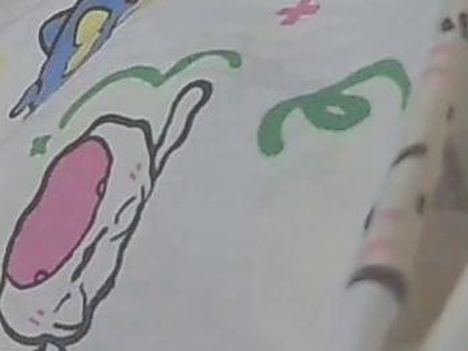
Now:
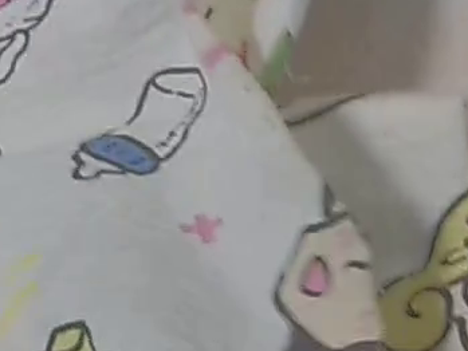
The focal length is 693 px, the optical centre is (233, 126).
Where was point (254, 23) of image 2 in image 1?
moved
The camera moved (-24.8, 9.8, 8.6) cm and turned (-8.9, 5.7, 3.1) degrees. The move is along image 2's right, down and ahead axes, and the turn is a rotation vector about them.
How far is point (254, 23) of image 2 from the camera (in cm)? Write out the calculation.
Match in image 1: it moved, so can't triangulate
Depth ≈ 11.3 cm
